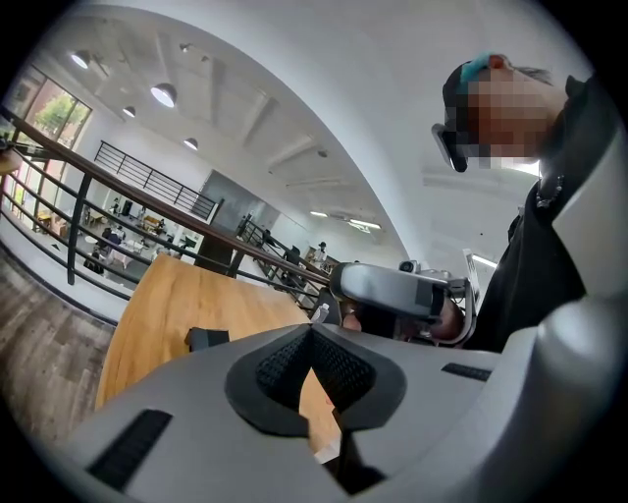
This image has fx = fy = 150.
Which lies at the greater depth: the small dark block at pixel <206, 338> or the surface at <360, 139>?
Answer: the surface at <360, 139>
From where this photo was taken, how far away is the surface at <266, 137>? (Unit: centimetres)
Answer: roughly 385.7 centimetres
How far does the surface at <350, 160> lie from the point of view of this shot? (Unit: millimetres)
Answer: roughly 1305 millimetres
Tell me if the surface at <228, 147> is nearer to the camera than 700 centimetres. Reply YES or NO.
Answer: YES
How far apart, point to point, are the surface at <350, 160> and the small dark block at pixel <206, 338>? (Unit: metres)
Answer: roughly 1.648 metres
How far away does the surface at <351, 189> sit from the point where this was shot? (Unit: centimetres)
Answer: roughly 415.2 centimetres
